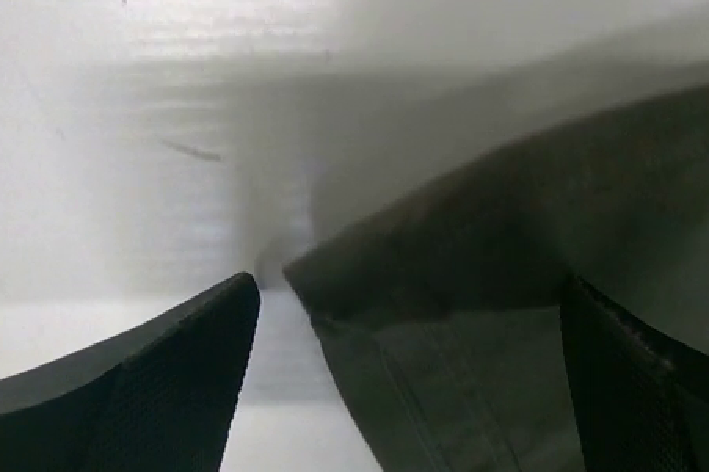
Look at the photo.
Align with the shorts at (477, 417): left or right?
That's right.
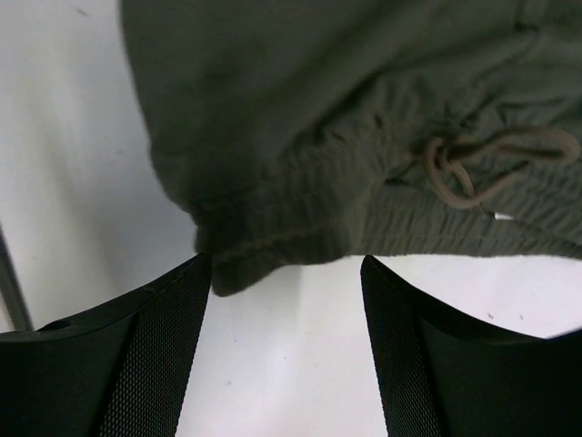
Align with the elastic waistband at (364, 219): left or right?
That's right.
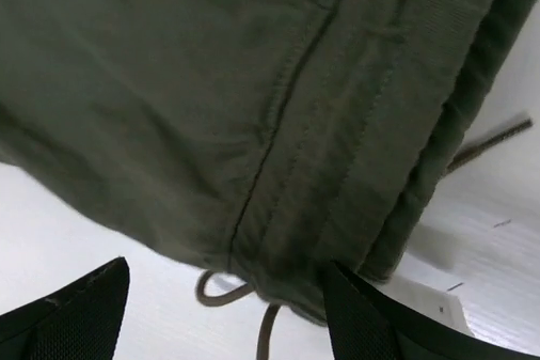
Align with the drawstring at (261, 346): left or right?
That's right.
